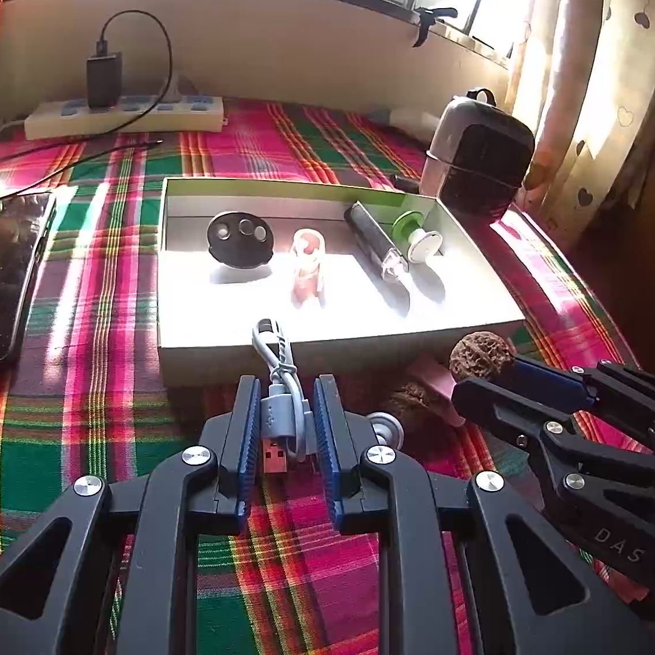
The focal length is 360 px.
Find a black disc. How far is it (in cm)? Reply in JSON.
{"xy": [240, 240], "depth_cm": 23.5}
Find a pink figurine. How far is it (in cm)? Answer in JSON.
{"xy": [308, 267], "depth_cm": 23.2}
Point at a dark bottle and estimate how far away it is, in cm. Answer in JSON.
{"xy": [373, 241], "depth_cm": 25.6}
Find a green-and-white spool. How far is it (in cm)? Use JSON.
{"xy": [417, 235], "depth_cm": 27.1}
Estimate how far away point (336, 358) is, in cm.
18.5
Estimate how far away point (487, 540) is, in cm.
4.9
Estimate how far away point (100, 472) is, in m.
0.136
